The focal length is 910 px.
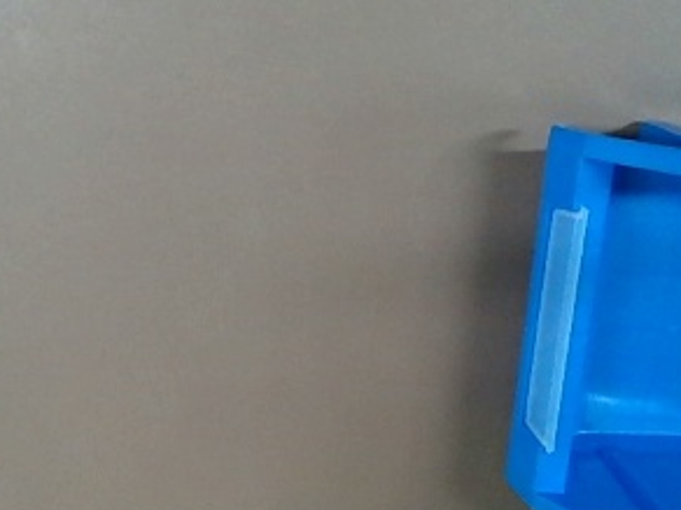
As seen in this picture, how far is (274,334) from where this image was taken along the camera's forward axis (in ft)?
2.053

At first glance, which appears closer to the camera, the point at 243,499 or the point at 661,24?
the point at 661,24

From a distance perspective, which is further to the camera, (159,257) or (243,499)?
(243,499)

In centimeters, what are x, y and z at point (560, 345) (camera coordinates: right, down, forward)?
(13.4, 5.7, 57.5)

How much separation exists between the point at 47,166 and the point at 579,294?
1.132ft

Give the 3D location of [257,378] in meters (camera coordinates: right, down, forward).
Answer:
(-0.059, 0.087, 0.633)

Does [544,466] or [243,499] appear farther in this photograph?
[243,499]

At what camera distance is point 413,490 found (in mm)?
668

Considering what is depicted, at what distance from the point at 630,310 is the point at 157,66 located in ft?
1.181

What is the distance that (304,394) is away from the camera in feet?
2.098

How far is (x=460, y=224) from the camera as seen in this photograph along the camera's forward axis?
0.617 metres

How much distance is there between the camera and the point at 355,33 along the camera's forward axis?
0.578m

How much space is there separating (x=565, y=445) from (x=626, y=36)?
26.1 cm

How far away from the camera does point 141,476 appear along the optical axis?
64.6 cm

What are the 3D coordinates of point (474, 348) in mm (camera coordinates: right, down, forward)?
(91, 65, 641)

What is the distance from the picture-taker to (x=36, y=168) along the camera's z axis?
22.85 inches

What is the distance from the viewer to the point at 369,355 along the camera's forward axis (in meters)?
0.636

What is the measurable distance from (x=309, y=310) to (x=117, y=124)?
0.589 ft

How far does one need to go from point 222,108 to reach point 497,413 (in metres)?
0.289

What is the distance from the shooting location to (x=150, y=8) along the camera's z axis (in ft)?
1.841

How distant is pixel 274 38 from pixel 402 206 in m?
0.138
